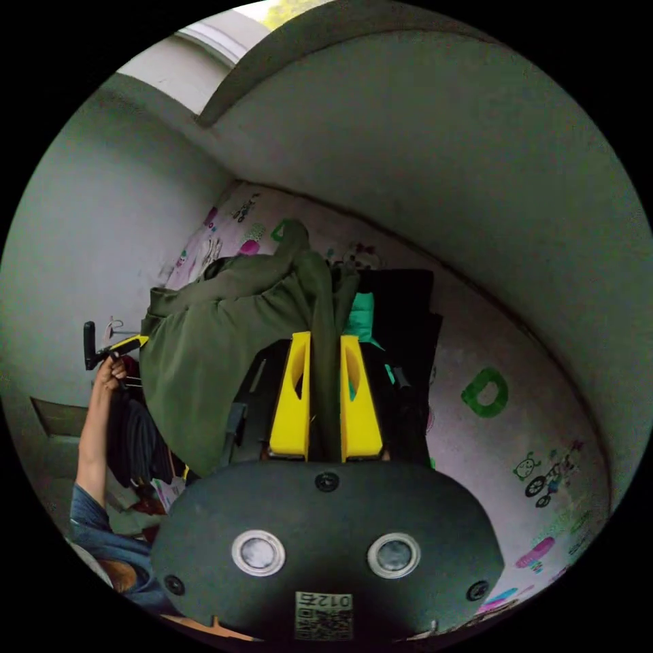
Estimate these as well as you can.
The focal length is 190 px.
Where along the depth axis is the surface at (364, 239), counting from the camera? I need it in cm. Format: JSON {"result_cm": 30.4}
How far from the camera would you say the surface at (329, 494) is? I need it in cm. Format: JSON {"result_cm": 3.9}
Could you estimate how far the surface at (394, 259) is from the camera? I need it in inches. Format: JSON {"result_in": 10.8}
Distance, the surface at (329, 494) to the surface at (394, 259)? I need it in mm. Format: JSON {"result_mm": 301}
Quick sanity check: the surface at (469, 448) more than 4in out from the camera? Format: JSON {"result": true}
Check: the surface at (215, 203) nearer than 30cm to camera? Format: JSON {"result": false}
